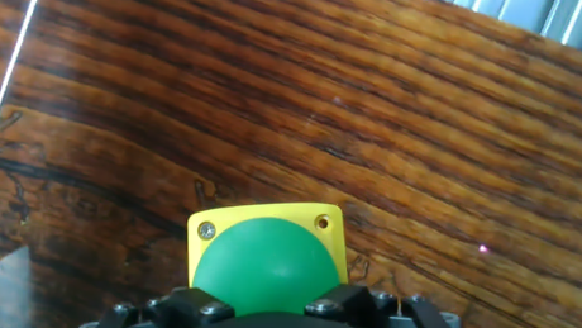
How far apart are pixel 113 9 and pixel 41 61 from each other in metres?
0.08

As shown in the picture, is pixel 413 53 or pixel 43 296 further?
pixel 43 296

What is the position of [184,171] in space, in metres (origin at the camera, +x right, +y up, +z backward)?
(-0.099, -0.007, -0.528)

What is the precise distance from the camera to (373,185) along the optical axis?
519 millimetres

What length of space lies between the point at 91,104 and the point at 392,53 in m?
0.28

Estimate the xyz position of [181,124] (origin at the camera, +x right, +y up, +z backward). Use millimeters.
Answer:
(-101, 36, -523)

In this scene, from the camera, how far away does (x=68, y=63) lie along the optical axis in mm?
523

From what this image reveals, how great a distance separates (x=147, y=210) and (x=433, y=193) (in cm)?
26.3

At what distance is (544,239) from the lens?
514mm

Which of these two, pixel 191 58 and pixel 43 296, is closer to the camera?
pixel 191 58

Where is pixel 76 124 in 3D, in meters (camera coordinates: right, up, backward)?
(-0.200, 0.037, -0.529)

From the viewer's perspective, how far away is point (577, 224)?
51.0 centimetres

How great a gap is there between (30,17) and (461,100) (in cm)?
39.8

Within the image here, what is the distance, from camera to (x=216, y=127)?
1.711ft

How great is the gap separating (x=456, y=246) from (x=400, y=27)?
0.20 m

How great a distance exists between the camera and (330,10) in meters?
0.50

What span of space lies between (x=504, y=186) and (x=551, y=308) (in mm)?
116

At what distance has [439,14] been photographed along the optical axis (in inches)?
19.59

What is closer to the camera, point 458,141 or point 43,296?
point 458,141

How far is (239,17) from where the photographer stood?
0.51m

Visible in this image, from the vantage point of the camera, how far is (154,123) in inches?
20.65
